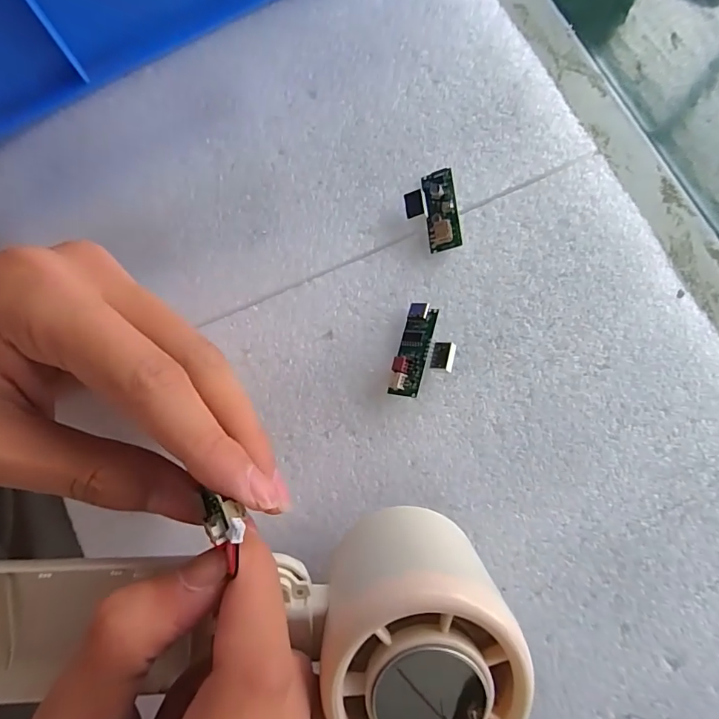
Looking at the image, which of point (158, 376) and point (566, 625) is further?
point (566, 625)

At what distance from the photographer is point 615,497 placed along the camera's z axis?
0.610ft

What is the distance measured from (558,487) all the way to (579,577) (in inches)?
1.34

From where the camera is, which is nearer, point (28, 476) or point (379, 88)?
point (28, 476)

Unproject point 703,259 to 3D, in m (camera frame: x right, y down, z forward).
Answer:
(0.182, -0.053, 0.245)

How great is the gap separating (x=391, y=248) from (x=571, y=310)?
8.3 cm

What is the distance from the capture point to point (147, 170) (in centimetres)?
21.3

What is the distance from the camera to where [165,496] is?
134 millimetres

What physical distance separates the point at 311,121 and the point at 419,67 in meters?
0.06

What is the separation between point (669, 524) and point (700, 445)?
0.118 feet

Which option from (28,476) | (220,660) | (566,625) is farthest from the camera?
(566,625)

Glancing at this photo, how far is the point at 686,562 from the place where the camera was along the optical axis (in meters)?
0.18

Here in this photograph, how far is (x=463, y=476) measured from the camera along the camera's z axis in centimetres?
18.5

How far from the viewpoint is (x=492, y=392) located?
0.19 meters

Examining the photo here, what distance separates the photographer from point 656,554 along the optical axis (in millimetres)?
183

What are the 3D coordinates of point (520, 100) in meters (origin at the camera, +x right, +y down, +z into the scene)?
(0.078, -0.125, 0.223)

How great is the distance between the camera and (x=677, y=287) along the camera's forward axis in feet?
0.68

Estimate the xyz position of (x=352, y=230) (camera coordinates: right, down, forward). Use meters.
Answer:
(-0.003, -0.058, 0.207)

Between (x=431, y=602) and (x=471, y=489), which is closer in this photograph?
(x=431, y=602)

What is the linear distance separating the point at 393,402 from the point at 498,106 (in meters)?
0.15

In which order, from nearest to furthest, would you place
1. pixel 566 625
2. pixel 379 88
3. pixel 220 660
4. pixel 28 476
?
pixel 220 660
pixel 28 476
pixel 566 625
pixel 379 88

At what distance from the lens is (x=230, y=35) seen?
9.10 inches

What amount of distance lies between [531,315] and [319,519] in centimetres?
12.3
